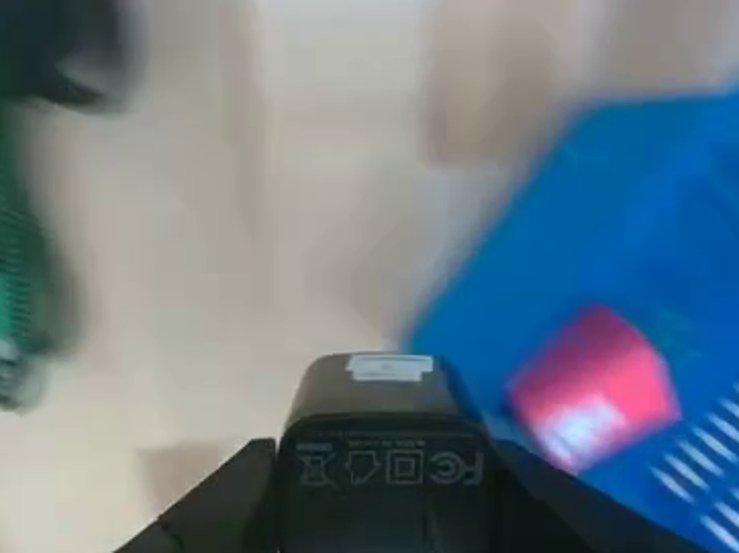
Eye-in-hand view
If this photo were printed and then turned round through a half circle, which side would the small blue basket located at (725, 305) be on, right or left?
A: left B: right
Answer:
A
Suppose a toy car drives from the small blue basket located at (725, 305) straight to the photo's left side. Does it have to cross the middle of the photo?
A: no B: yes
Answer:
B
